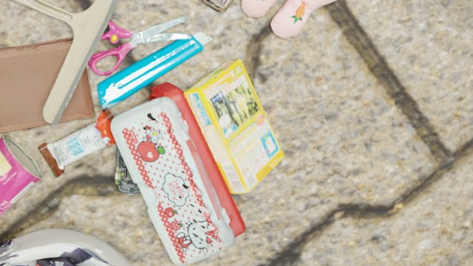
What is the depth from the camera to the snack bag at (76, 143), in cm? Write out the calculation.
Opposite edges: (43, 157), (112, 116)
Actual size across the line of sight: about 9.7 cm
Size in pixels = sqrt((112 - 43)^2 + (157 - 116)^2) = 80 px
Focal length: about 690 px
Depth = focal length * actual size / size in pixels = 690 * 9.7 / 80 = 83.7 cm
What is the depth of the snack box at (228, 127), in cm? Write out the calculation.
Opposite edges: (211, 72), (260, 180)
Actual size across the line of sight: about 14.3 cm
Size in pixels = sqrt((260 - 211)^2 + (180 - 72)^2) = 119 px
Depth = focal length * actual size / size in pixels = 690 * 14.3 / 119 = 82.9 cm
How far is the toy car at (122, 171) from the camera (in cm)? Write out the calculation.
Opposite edges: (116, 150), (138, 194)
Actual size across the line of sight: about 6.0 cm
Size in pixels = sqrt((138 - 116)^2 + (194 - 150)^2) = 49 px
Depth = focal length * actual size / size in pixels = 690 * 6.0 / 49 = 84.5 cm
